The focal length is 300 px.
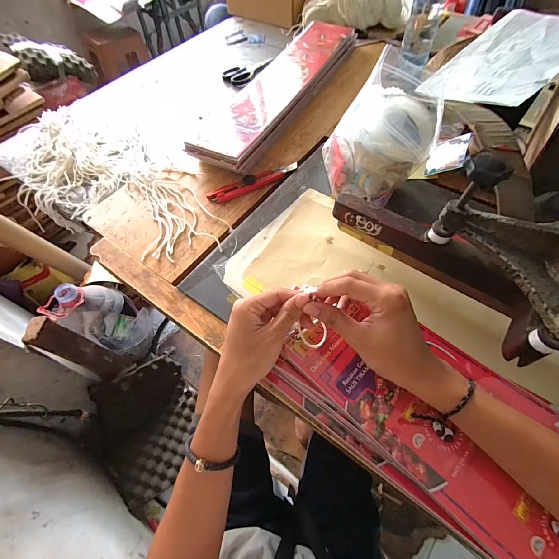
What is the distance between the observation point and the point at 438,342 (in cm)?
33.2

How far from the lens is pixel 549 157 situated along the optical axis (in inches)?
18.93

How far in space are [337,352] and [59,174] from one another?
591mm

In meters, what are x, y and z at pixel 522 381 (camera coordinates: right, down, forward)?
(0.295, 0.125, 0.371)

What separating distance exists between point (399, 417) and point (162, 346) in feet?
3.797

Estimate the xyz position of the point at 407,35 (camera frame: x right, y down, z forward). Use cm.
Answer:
(28.4, -54.2, 68.1)

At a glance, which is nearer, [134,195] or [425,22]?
[134,195]

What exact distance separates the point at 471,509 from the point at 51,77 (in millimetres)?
2048

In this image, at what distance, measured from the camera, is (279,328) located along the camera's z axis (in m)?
0.295

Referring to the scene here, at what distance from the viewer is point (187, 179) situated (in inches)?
21.34

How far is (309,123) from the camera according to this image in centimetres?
63.2

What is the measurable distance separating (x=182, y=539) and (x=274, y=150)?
1.928ft

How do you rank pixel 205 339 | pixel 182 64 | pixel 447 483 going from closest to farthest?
pixel 447 483
pixel 205 339
pixel 182 64

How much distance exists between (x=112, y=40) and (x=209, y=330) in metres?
2.526

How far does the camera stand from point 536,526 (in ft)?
0.828

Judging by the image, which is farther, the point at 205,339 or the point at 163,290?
the point at 163,290

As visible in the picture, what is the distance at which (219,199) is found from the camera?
0.496 metres

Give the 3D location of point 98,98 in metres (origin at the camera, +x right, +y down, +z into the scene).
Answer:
(-0.434, -0.433, 0.717)

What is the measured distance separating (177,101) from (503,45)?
628mm

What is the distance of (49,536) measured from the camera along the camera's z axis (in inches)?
24.83

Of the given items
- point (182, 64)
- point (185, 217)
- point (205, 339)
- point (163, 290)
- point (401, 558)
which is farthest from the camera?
point (401, 558)

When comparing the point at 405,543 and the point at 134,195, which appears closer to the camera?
the point at 134,195

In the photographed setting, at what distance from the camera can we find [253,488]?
20.61 inches
